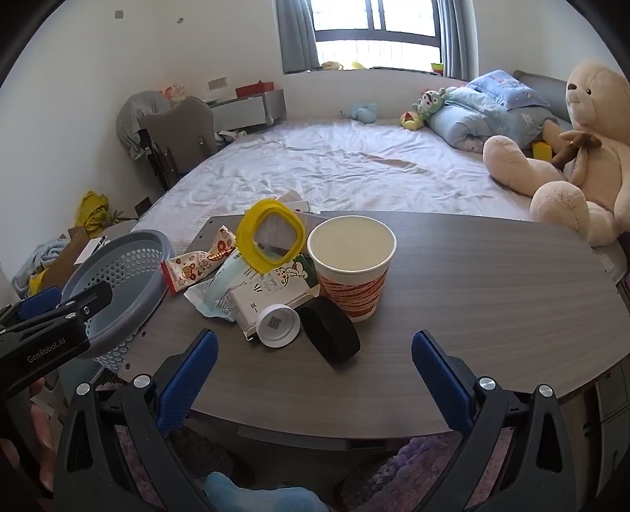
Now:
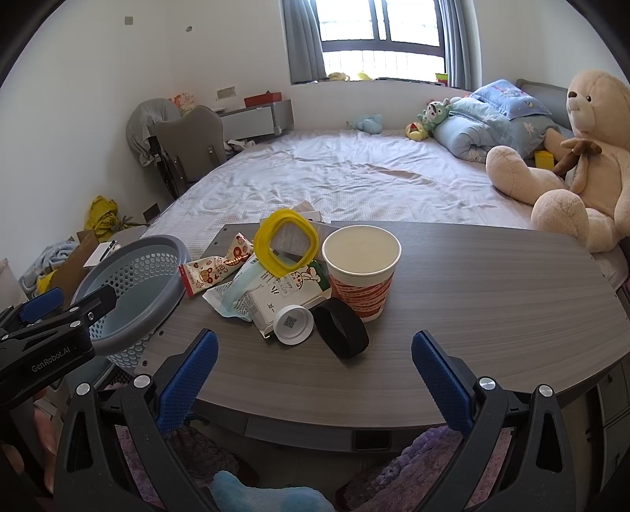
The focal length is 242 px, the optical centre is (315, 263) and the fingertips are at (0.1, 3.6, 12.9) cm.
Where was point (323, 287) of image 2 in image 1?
[310, 284]
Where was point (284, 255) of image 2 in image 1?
[269, 249]
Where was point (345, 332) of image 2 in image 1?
[334, 335]
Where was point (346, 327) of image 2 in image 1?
[334, 330]
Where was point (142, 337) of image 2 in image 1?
[125, 338]
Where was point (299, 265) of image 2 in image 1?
[285, 260]
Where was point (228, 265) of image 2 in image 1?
[211, 260]
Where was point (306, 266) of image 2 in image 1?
[292, 260]
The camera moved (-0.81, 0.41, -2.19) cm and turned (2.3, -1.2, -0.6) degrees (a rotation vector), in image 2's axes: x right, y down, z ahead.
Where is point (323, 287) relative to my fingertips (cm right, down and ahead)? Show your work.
Same point in image 1: (310, 284)
Lens distortion: small
With the camera's turn undone = (310, 284) rotated by (-2.3, 1.2, 0.6) degrees = (315, 294)
Shift in x = 315 − 323 = -8 px, too small to triangulate
Depth by eye ≈ 25.7 cm
Right of the camera = (x − centre x) × depth ÷ focal length = (323 − 315) × 25.7 ÷ 242 = 0.8 cm
Down from the camera = (y − centre y) × depth ÷ focal length = (287 − 263) × 25.7 ÷ 242 = 2.5 cm
Offset = (right, down, depth) − fingertips = (0.8, 2.5, 25.7) − (0.1, 3.6, 12.9) = (0.7, -1.1, 12.8) cm
Would closing now pinch that exact spot? no
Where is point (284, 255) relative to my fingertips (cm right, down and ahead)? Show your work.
Same point in image 1: (269, 249)
Lens distortion: small
With the camera's turn undone = (269, 249) rotated by (-2.3, 1.2, 0.6) degrees = (274, 258)
Shift in x = 274 − 284 = -10 px
Pixels from centre = 274 − 315 = -41 px
Depth = (focal length × move right − pixels from centre × move ahead) ÷ shift = (242 × (-0.81) − (-41) × (-2.19)) ÷ (-10) = (-196.02 − 89.79) ÷ (-10) = -285.81 ÷ (-10) = 28.6 cm
Right of the camera = (x − centre x) × depth ÷ focal length = (284 − 315) × 28.6 ÷ 242 = -3.7 cm
Down from the camera = (y − centre y) × depth ÷ focal length = (255 − 263) × 28.6 ÷ 242 = -0.9 cm
Offset = (right, down, depth) − fingertips = (-3.7, -0.9, 28.6) − (0.1, 3.6, 12.9) = (-3.8, -4.5, 15.7) cm
Would closing now pinch that exact spot? no
